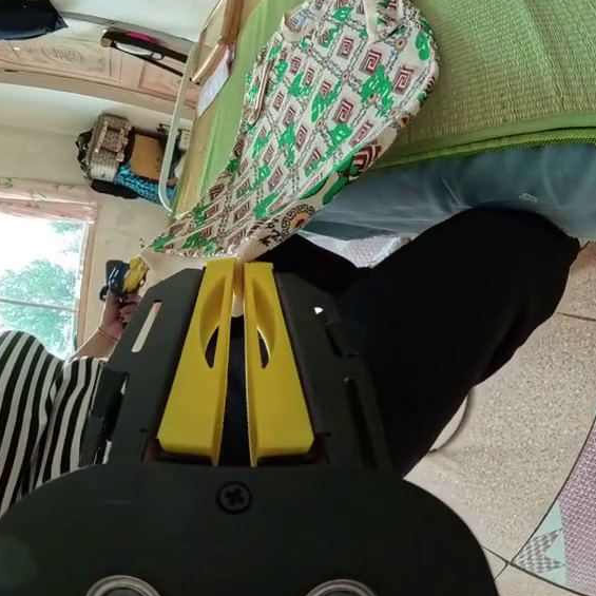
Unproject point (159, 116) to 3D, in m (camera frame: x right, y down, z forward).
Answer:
(-1.027, -1.410, 1.836)

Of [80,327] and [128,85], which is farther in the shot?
[80,327]

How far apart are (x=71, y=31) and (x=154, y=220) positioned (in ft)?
6.660

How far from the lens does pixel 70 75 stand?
48.56 inches

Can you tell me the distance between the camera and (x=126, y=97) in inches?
62.39

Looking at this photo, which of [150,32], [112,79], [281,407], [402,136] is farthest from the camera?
[112,79]

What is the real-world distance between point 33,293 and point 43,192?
3.504ft

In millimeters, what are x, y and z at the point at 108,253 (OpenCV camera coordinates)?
(-1891, -420, 2521)

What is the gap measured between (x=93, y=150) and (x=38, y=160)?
2.956ft

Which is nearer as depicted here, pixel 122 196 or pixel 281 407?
pixel 281 407

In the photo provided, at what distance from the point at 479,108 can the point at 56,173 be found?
10.500 feet

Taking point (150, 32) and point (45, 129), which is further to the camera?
point (45, 129)

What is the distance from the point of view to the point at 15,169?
1751 millimetres

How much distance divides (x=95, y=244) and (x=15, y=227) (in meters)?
0.902

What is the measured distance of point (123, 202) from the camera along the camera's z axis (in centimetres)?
247.1

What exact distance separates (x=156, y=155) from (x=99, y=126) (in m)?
0.558

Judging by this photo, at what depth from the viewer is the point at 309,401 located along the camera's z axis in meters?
0.073

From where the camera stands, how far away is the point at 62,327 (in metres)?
2.450

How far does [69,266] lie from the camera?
7.768 ft

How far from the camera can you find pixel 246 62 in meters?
0.698

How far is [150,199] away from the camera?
8.118 feet

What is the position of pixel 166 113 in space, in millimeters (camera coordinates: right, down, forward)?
(-953, -1401, 1798)

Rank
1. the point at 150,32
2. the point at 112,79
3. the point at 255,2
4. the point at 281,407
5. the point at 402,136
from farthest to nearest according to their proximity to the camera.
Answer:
the point at 112,79, the point at 150,32, the point at 255,2, the point at 402,136, the point at 281,407
